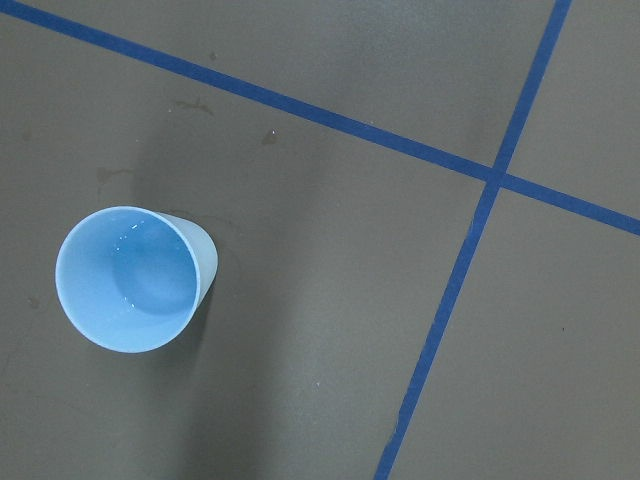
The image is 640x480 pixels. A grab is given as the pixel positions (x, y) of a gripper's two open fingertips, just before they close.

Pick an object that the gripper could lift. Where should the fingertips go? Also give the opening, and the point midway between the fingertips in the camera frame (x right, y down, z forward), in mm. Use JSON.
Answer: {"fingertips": [[147, 199], [203, 318]], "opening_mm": 90, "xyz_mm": [-100, 15, 319]}

